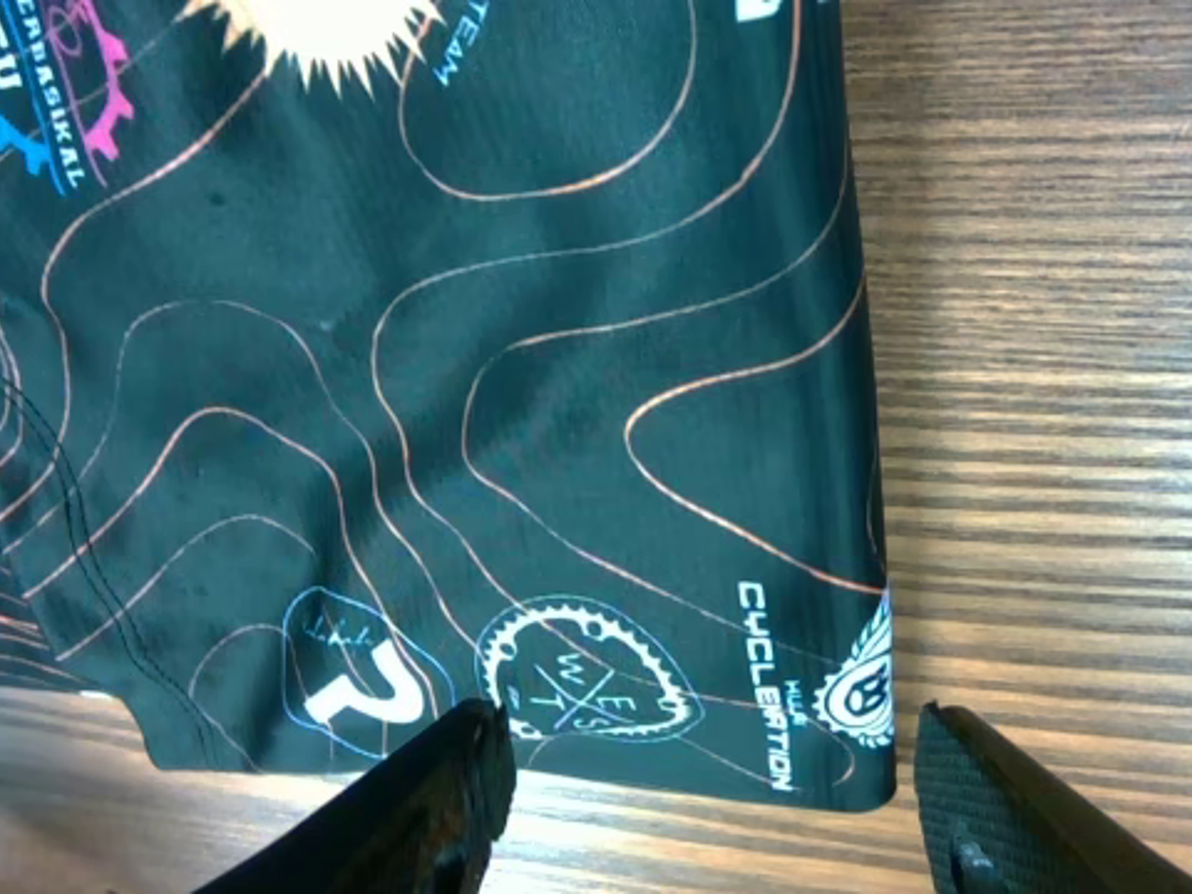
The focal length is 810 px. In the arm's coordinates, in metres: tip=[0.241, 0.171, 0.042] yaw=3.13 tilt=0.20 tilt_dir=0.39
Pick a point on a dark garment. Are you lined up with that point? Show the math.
Dark garment: at (398, 334)
Going straight down, the gripper lands at: (765, 520)
Offset right in the image ≈ -0.065 m
Offset up in the image ≈ 0.026 m
Image right, in the arm's axes = (cos(yaw), sin(yaw)) = (cos(3.13), sin(3.13)) = (-1.000, 0.012)
Image up, in the arm's axes = (-sin(yaw), cos(yaw)) = (-0.012, -1.000)
Move = offset right × image right + offset up × image up = -0.065 × (-1.000, 0.012) + 0.026 × (-0.012, -1.000) = (0.065, -0.027) m
Goal = tip + move = (0.241, 0.171) + (0.065, -0.027) = (0.306, 0.144) m
Distance to move = √(0.065² + (-0.027)²) = 0.070 m
Lined up (within 0.02 m)? 0.070 ≥ 0.02, so no
